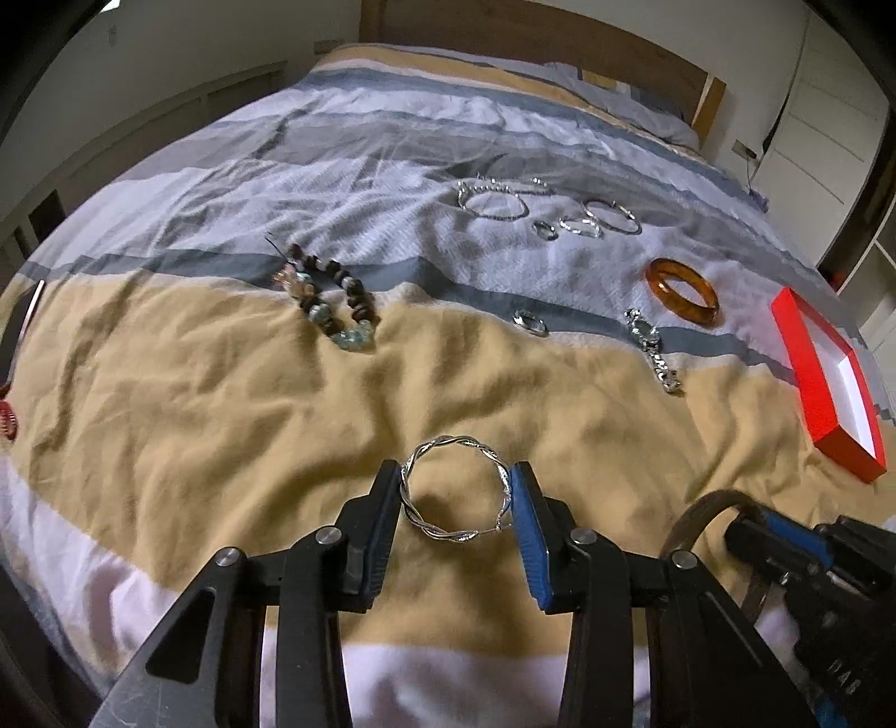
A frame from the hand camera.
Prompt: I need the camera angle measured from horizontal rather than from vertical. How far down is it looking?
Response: 53 degrees.

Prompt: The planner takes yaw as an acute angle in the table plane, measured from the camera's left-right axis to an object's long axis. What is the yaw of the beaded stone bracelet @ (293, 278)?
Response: 45 degrees.

